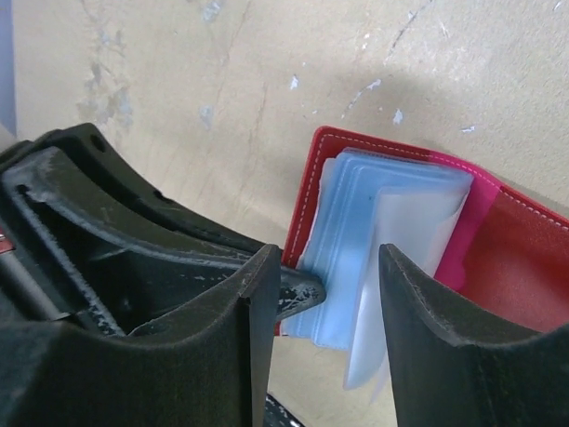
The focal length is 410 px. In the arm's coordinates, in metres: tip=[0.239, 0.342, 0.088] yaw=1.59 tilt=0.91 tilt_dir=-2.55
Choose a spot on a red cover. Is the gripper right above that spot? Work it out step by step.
Red cover: pixel (526, 263)
Where the gripper would land: (358, 240)
Error right in the picture ~ 0.056 m
Error up in the picture ~ -0.015 m
Picture right, in the arm's axes = (cos(yaw), sin(yaw)) = (cos(1.59), sin(1.59)) = (-0.019, 1.000)
Picture up, in the arm's axes = (-sin(yaw), cos(yaw)) = (-1.000, -0.019)
Move = error right * picture right + error up * picture up = 0.056 * (-0.019, 1.000) + (-0.015) * (-1.000, -0.019) = (0.014, 0.056) m
Goal = tip + move = (0.239, 0.342) + (0.014, 0.056) = (0.253, 0.398) m
Distance to move = sqrt(0.014**2 + 0.056**2) = 0.058 m
Lined up (within 0.02 m)? 0.058 >= 0.02, so no
